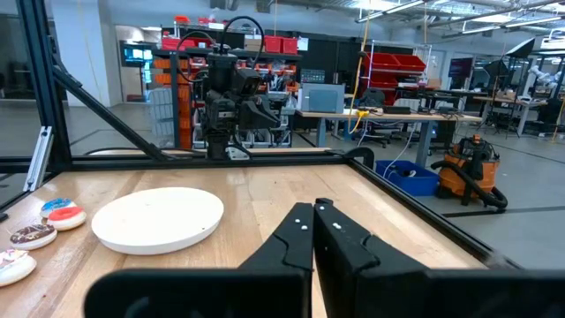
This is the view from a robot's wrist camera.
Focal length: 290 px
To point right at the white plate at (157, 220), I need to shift 8.5 in left and 7.9 in down.
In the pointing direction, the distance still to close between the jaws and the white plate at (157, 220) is 11.9 in.
